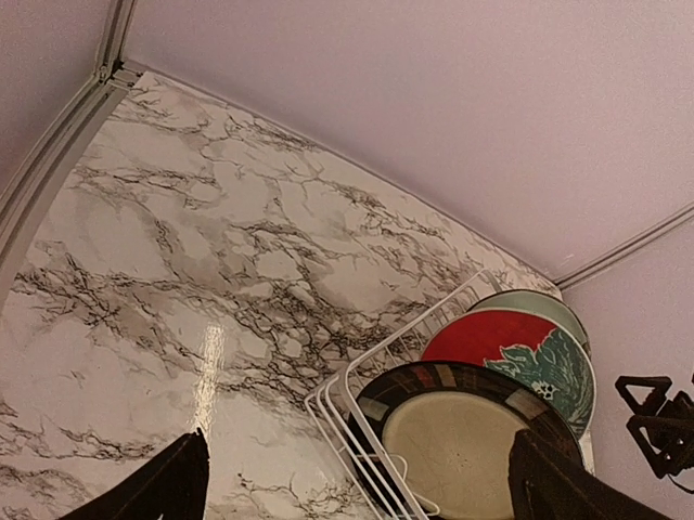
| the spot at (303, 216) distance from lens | 479 mm |
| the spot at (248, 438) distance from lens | 307 mm |
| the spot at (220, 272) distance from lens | 371 mm |
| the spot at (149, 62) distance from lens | 437 mm |
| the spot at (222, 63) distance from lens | 457 mm |
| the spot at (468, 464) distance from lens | 275 mm |
